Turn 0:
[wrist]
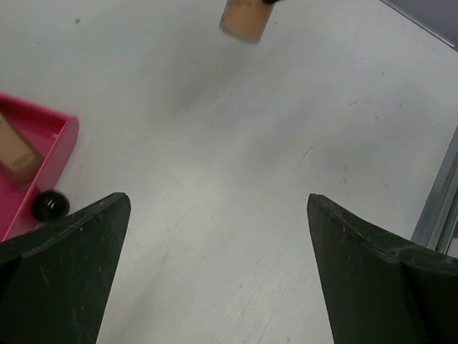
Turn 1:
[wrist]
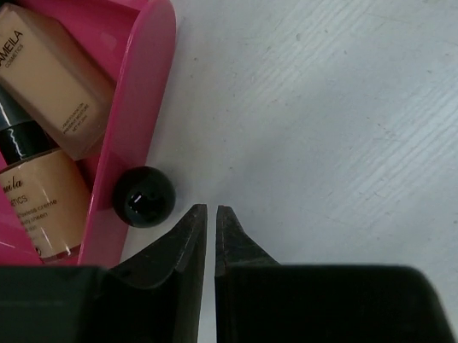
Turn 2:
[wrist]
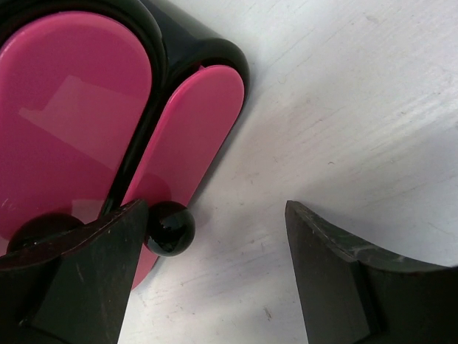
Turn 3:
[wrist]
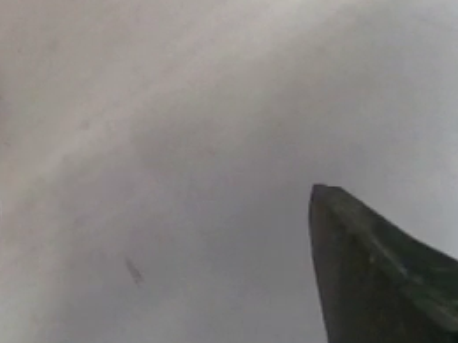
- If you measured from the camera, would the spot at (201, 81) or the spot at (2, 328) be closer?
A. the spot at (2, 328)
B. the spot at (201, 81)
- B
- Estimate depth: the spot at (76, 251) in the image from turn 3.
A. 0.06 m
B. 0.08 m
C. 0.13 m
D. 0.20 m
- D
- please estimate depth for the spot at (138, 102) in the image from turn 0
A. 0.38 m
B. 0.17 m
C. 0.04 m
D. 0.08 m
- A
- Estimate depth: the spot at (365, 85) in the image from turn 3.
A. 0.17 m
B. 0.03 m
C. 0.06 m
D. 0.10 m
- A
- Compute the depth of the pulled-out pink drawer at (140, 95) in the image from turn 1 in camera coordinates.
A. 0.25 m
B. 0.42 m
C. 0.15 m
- C
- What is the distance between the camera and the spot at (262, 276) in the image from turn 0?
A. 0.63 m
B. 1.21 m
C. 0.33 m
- C
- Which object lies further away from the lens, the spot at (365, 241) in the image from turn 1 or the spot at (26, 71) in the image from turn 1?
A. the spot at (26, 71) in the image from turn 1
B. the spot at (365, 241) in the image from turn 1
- B
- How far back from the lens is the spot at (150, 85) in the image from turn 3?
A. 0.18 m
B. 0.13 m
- A
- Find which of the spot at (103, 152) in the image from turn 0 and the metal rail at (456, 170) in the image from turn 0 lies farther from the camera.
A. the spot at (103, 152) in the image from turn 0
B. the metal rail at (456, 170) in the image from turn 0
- B
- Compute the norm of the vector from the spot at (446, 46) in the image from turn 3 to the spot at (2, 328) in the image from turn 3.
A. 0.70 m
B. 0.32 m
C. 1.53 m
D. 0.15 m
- D
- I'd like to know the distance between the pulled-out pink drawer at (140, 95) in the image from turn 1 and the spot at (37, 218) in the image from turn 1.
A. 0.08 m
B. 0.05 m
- A
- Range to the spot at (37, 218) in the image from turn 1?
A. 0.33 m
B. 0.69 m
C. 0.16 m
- C
